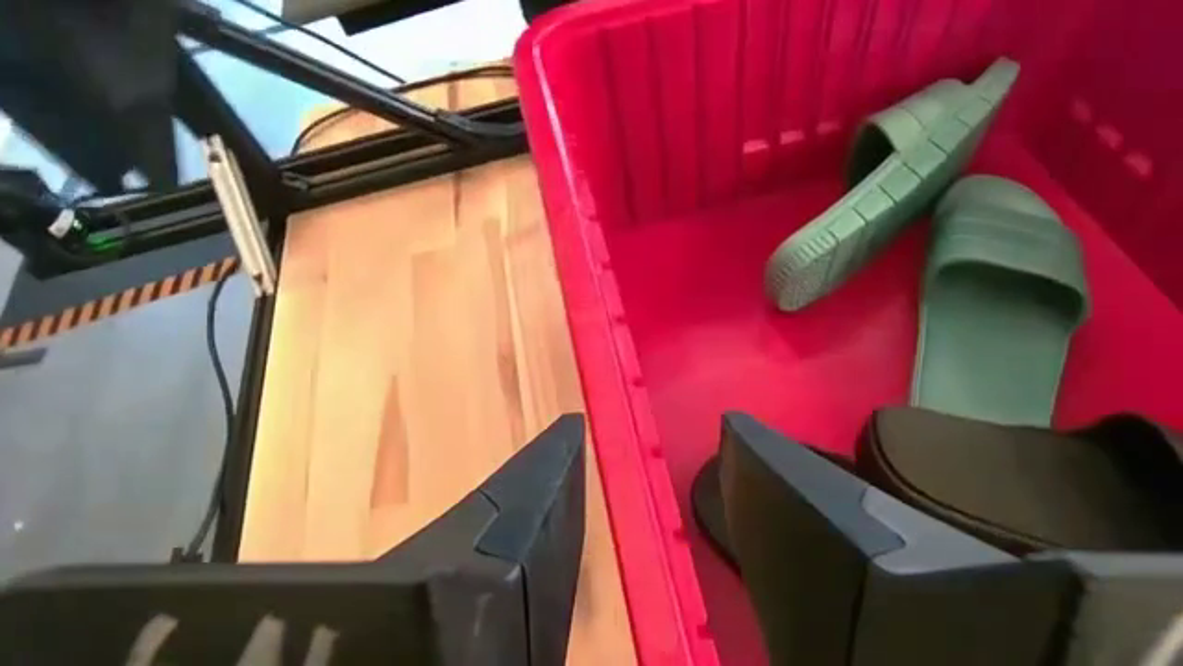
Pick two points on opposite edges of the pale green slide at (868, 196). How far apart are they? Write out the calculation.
Real size ≈ 21.0 cm
Opposite edges: (775, 302), (966, 86)
Size in the image = √((966 - 775)² + (302 - 86)²) = 288 px
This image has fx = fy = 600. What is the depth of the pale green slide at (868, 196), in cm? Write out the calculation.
Distance = focal length · real size / size in the image = 600 · 21.0 / 288 = 43.8 cm
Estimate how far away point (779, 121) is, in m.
0.481
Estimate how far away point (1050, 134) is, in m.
0.494
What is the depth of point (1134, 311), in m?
0.429
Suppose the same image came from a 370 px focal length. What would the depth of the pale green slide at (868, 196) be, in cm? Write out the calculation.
Distance = focal length · real size / size in the image = 370 · 21.0 / 288 = 27.0 cm
